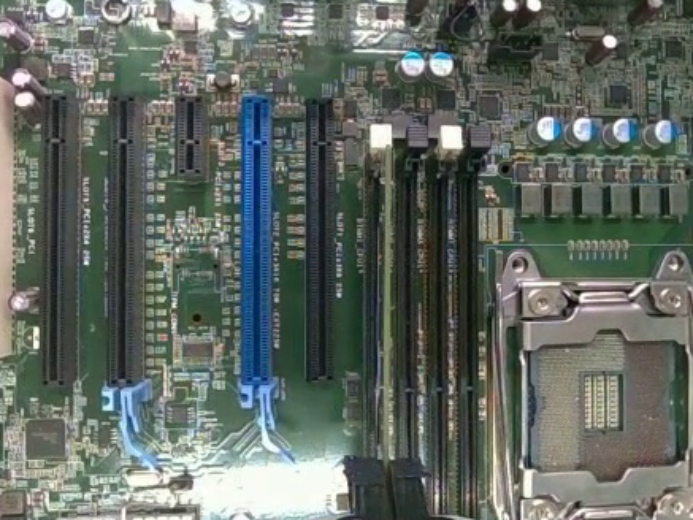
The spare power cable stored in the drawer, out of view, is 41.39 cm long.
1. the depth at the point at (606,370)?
Measured from the camera, the point at (606,370) is 21.4 cm away.
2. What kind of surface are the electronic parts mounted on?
They are mounted on a printed circuit board.
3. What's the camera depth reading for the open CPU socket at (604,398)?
The range from the camera to the open CPU socket at (604,398) is 21.4 cm.
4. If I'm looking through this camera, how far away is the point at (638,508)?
From the viewpoint of this photo, the point at (638,508) is 21.3 cm away.
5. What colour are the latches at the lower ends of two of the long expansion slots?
The latches are light blue.
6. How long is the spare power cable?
The spare power cable is 41.39 cm long.
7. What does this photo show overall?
It is a close view of a computer circuit board, with a row of long expansion slots on the left and memory slots near the middle. A processor socket in a metal frame sits at the lower right, and a pair of dark gripper tips shows at the bottom edge.
